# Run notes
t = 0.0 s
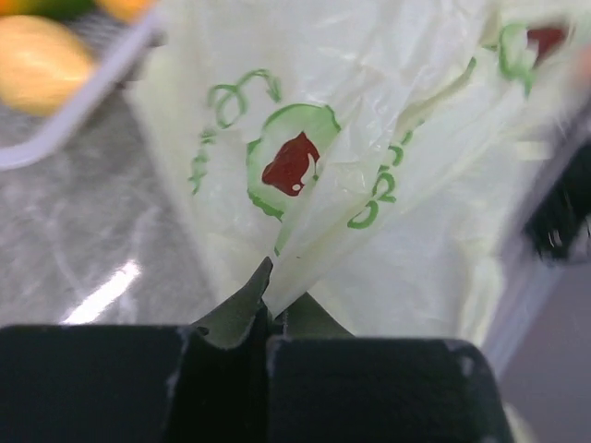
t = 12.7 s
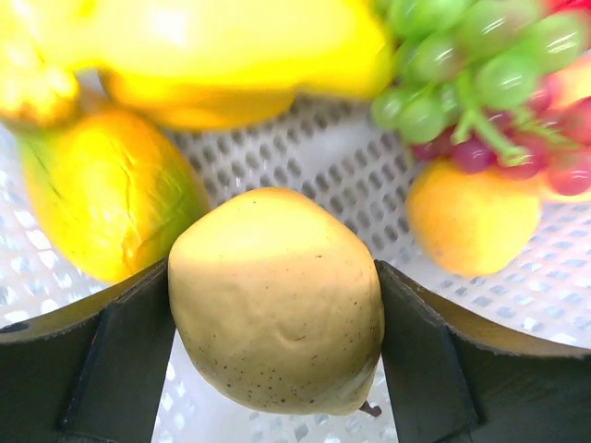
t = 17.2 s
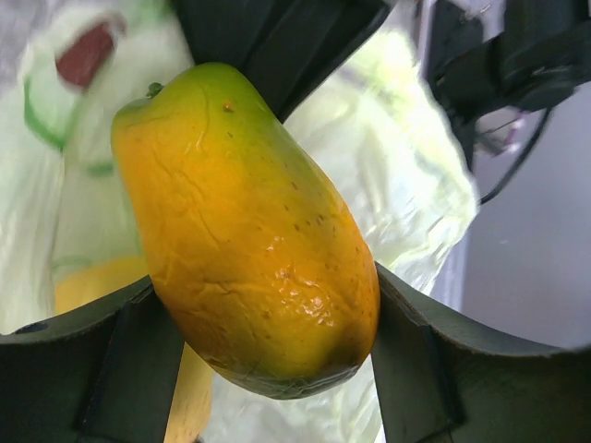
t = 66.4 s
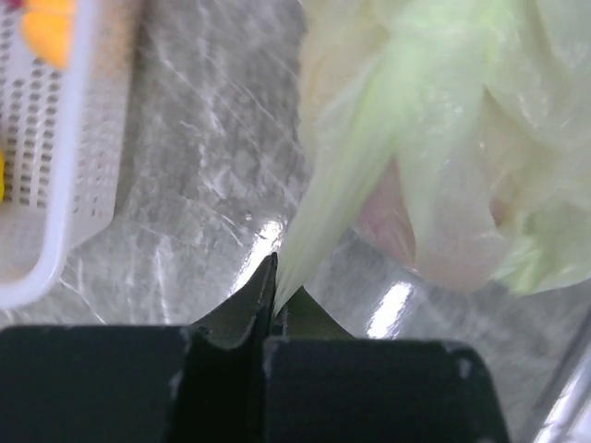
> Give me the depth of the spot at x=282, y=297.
About 0.100 metres from the camera.
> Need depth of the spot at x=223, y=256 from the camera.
About 0.286 metres.
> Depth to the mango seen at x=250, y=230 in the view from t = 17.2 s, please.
0.087 metres from the camera.
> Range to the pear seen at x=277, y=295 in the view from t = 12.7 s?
Depth: 0.104 metres.
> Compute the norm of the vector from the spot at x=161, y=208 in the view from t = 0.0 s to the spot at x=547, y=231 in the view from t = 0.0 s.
Just about 0.479 metres.
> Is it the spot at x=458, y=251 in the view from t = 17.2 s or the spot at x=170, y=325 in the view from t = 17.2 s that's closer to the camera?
Should be the spot at x=170, y=325 in the view from t = 17.2 s.
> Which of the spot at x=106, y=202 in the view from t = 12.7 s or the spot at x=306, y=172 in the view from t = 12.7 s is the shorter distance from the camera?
the spot at x=106, y=202 in the view from t = 12.7 s
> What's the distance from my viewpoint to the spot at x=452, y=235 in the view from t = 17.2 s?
About 0.184 metres.
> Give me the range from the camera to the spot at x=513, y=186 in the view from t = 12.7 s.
Its depth is about 0.175 metres.
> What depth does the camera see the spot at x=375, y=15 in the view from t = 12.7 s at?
It's 0.149 metres away.
